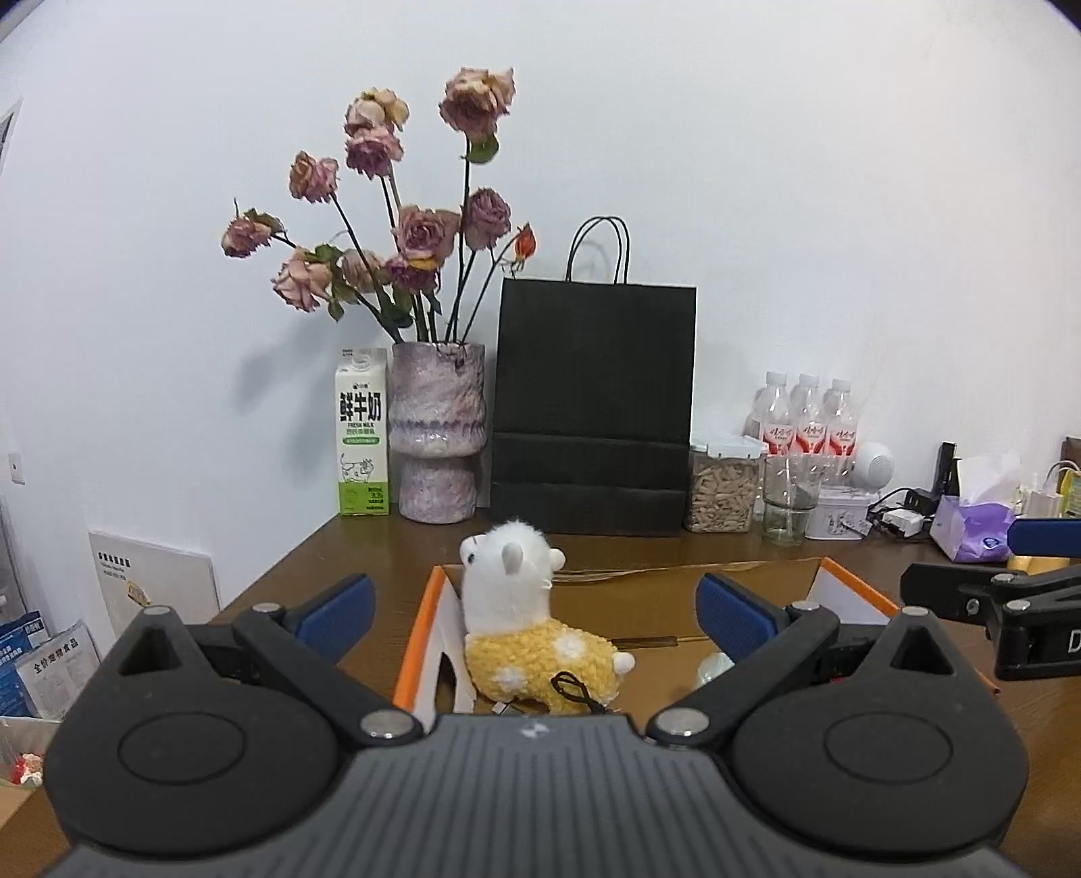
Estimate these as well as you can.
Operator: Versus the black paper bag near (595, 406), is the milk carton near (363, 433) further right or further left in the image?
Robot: left
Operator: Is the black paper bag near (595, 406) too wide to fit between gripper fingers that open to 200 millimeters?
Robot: yes
